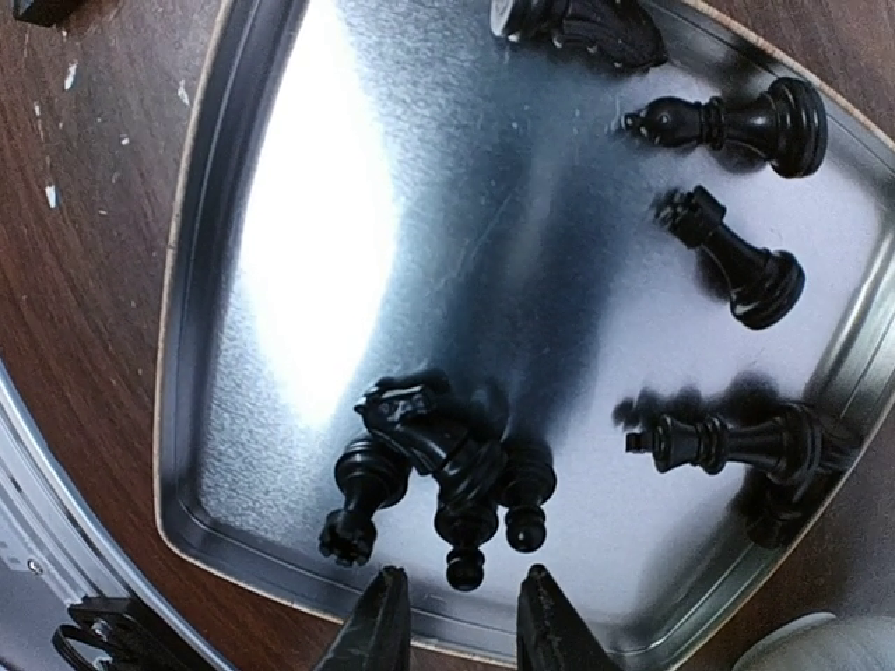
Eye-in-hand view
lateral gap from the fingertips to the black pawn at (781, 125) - 0.055 metres right
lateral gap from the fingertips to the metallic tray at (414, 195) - 0.009 metres left
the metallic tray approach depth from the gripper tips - 0.030 metres
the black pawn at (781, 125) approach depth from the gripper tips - 0.011 metres
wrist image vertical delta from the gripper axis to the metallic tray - 0.075 metres up
